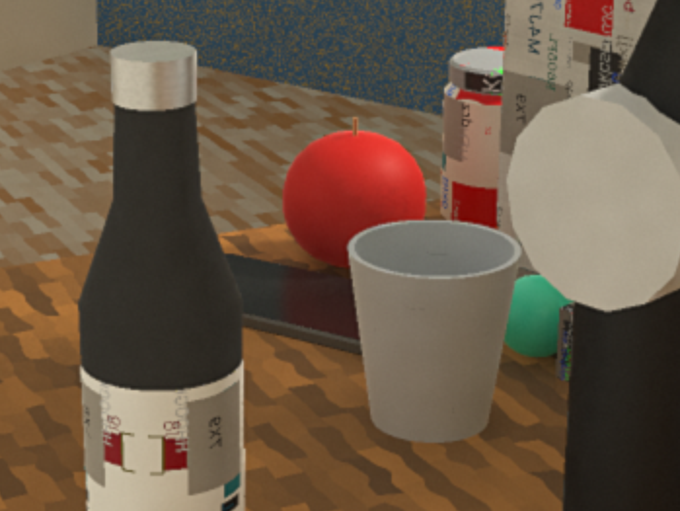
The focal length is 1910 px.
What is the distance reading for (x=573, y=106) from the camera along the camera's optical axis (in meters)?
0.630

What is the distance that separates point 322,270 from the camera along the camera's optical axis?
1.119m

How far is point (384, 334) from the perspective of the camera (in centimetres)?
88.4

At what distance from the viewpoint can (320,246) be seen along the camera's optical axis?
1.095m

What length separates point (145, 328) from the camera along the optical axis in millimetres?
667

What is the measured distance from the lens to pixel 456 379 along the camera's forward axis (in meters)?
0.888

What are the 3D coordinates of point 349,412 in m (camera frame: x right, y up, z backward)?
(0.005, -0.077, -0.933)

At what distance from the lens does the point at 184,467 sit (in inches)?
27.03

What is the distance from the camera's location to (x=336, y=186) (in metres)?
1.079

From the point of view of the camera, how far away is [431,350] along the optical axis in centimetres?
87.9
